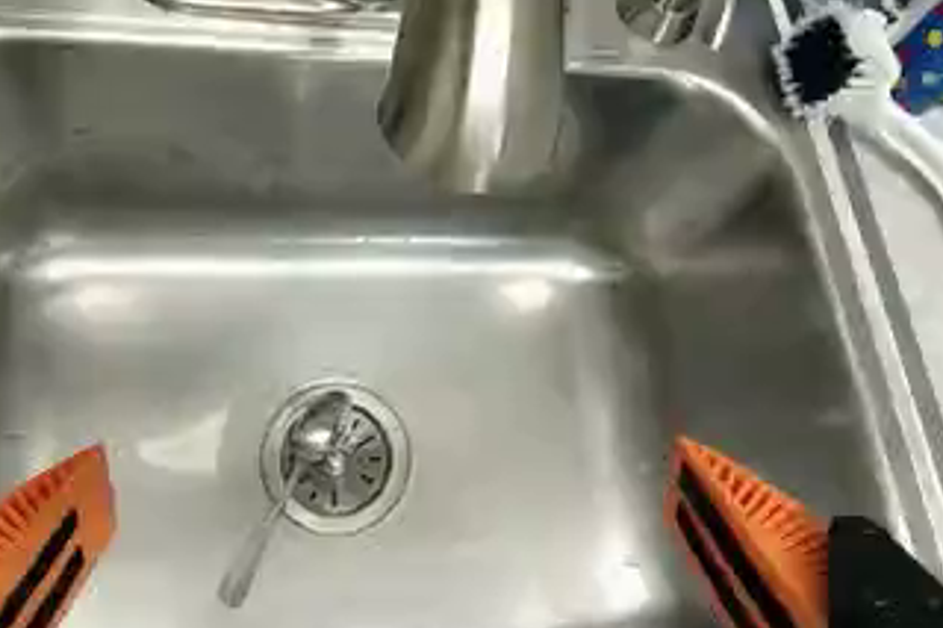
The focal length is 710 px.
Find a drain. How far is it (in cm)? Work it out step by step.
Position in the image: (346, 490)
Endpoints: (334, 381), (334, 532)
Size in the image = 532 - 381 = 151 px
Physical size ≈ 11.2 cm
Depth = focal length * physical size / size in the image = 710 * 11.2 / 151 = 52.7 cm
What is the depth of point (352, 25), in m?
0.403
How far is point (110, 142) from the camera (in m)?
0.455
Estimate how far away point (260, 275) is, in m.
0.561
